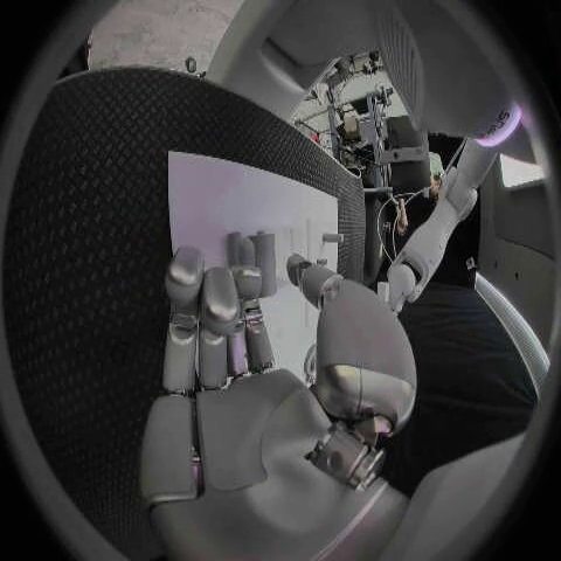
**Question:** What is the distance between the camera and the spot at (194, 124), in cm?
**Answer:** I'd say 12.2 cm.

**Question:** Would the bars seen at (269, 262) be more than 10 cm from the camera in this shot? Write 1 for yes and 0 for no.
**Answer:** 1

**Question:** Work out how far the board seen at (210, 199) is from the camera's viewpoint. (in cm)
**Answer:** I'd say 15.1 cm.

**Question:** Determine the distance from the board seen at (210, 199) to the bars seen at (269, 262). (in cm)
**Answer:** Straight line: 8.5 cm.

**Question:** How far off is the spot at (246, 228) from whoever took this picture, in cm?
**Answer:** About 18.7 cm from the camera.

